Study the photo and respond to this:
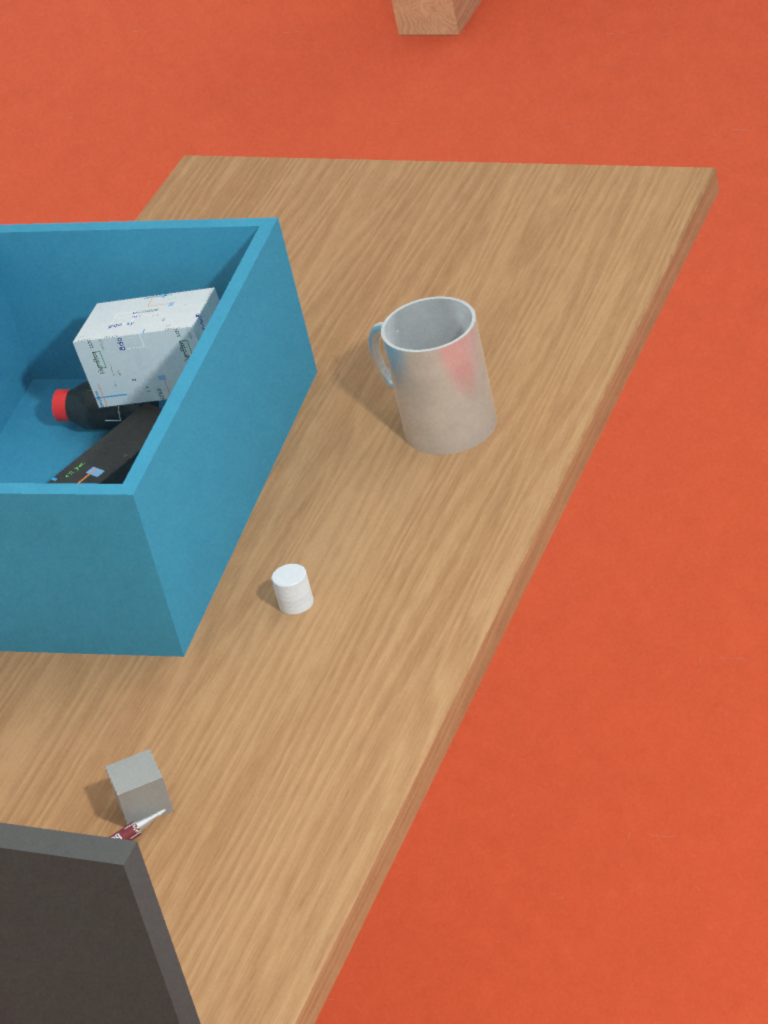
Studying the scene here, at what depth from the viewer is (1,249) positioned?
98.14 inches

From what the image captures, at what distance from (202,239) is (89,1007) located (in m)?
0.910

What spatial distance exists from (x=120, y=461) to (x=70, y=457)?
104mm

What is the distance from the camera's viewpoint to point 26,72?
4805 mm

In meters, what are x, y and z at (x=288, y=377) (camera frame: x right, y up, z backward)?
(-0.086, 0.122, -2.433)

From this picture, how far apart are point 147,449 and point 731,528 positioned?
4.581ft

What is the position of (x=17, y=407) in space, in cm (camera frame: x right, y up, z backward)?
(-34.8, 9.9, -255.1)

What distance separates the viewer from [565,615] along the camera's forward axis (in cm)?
332.8

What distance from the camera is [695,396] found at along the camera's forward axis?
363.7 centimetres

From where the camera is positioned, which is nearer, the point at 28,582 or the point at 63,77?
the point at 28,582

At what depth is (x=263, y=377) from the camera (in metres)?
2.374

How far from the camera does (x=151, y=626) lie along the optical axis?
2198 millimetres

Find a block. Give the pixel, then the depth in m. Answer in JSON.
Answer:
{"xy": [139, 787], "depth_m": 2.039}

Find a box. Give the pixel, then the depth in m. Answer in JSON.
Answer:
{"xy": [142, 344], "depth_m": 2.385}

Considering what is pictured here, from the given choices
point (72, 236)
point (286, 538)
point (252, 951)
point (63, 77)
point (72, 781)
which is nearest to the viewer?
point (252, 951)

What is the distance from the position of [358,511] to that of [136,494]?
0.883 feet

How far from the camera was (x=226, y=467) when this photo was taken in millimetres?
2294

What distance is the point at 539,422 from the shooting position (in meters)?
2.373

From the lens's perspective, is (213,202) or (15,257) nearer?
(15,257)
